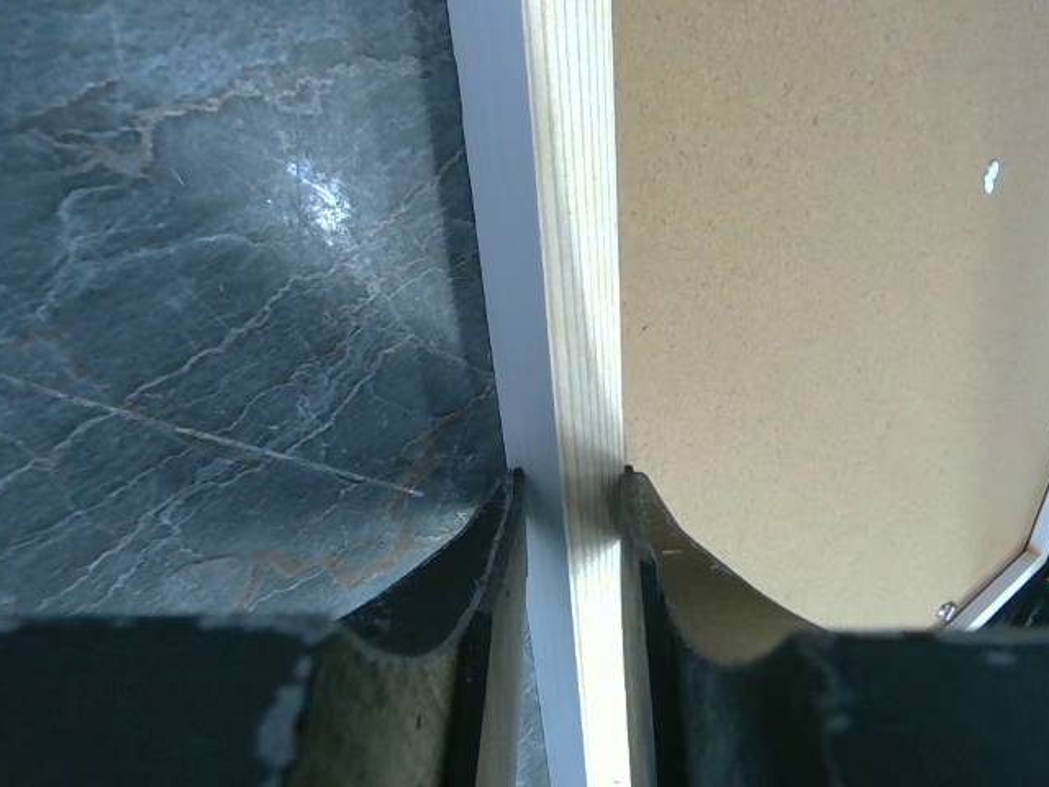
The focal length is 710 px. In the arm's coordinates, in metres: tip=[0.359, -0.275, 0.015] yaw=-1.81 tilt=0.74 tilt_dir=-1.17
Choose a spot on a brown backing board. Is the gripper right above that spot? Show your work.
Brown backing board: pixel (861, 295)
Going straight down, the gripper lands at: (555, 469)
Error right in the picture ≈ 0.105 m
Error up in the picture ≈ 0.018 m
Picture right, in the arm's axes = (cos(yaw), sin(yaw)) = (cos(-1.81), sin(-1.81)) = (-0.237, -0.972)
Picture up, in the arm's axes = (-sin(yaw), cos(yaw)) = (0.972, -0.237)
Move = error right × picture right + error up × picture up = 0.105 × (-0.237, -0.972) + 0.018 × (0.972, -0.237) = (-0.007, -0.106) m
New position = tip + move = (0.359, -0.275) + (-0.007, -0.106) = (0.352, -0.381) m
Distance to move = √((-0.007)² + (-0.106)²) = 0.106 m
Lined up (within 0.02 m)? 0.106 ≥ 0.02, so no
